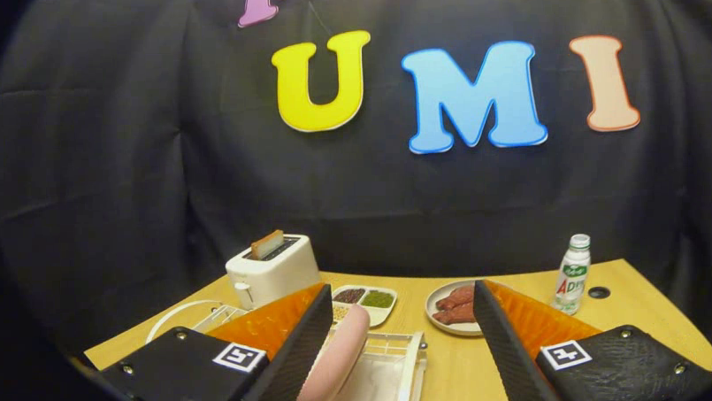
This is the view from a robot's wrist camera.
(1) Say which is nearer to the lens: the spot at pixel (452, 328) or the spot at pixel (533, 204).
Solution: spot at pixel (452, 328)
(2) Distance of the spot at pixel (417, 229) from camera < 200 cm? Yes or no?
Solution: yes
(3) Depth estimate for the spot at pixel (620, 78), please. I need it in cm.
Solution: 45.0
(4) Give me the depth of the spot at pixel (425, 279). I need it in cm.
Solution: 68.5
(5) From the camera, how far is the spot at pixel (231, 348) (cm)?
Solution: 7.7
